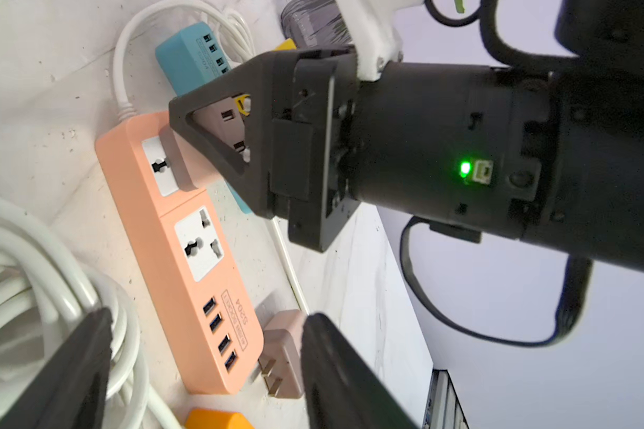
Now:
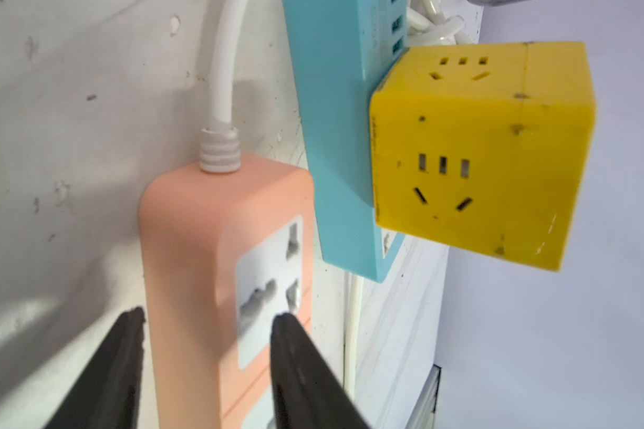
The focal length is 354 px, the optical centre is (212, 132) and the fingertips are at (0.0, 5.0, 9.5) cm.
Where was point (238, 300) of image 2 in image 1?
[148, 160]
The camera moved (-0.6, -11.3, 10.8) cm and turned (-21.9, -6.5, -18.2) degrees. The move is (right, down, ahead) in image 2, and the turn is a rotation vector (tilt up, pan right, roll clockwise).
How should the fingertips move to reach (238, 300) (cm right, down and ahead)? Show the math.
In image 1: (148, 160)
Lens distortion: small
Corrected for the turn = (148, 160) rotated by (21.9, 6.5, 18.2) degrees = (203, 8)
Parallax in y = 8 - 300 = -292 px
Pixels from centre = 8 - 132 = -124 px
Depth = (focal length * move down - pixels from centre * move ahead) / parallax = (354 * (-11.3) - (-124) * 10.8) / (-292) = (-4000.2 - (-1339.2)) / (-292) = -2661 / (-292) = 9.1 cm
Right of the camera ~ 0.7 cm
Down from the camera ~ 4.0 cm
From the fingertips = (right, down, depth) - fingertips = (0.7, 4.0, 9.1) - (0.0, 5.0, 9.5) = (0.7, -1.0, -0.4) cm
Between the fingers? maybe
